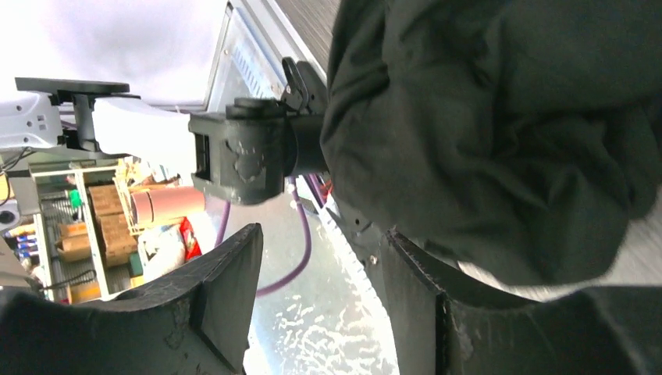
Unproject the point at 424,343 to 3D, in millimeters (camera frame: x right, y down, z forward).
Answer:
(24, 37, 83)

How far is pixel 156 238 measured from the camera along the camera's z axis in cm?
294.7

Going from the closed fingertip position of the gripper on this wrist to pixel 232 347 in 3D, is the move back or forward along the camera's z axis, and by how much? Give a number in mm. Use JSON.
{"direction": "back", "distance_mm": 48}

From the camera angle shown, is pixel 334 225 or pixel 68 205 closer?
pixel 334 225

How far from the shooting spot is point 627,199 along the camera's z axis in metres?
0.163

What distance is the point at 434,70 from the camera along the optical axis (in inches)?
6.95

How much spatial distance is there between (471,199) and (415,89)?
0.206 ft

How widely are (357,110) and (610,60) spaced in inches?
4.69

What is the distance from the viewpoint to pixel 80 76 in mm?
475

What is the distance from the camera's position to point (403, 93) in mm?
178

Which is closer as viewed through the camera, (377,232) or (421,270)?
(421,270)

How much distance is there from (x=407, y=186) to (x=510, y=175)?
49mm

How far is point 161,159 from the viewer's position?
326 millimetres

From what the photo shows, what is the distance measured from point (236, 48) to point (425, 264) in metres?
0.500

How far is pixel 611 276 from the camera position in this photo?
197 millimetres

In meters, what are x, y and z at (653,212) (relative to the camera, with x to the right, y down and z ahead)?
(0.174, 0.011, 0.178)

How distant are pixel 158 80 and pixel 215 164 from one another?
0.360m

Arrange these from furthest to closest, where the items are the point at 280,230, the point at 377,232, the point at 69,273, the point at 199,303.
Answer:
the point at 69,273 > the point at 280,230 > the point at 377,232 > the point at 199,303

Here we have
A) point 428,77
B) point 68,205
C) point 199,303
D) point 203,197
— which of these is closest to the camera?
point 199,303

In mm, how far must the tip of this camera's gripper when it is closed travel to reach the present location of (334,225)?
241

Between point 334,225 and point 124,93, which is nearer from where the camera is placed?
point 334,225

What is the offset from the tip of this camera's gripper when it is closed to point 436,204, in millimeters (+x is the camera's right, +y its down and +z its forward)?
(57, -12, 17)

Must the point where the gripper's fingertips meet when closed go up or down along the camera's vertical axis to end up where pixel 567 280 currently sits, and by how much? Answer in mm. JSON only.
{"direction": "down", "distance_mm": 26}

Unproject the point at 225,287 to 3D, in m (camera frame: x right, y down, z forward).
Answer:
(-0.028, 0.026, 0.094)

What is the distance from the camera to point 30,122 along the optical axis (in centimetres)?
37.5

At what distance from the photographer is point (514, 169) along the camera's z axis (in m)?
0.172

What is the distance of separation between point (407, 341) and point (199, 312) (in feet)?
0.199
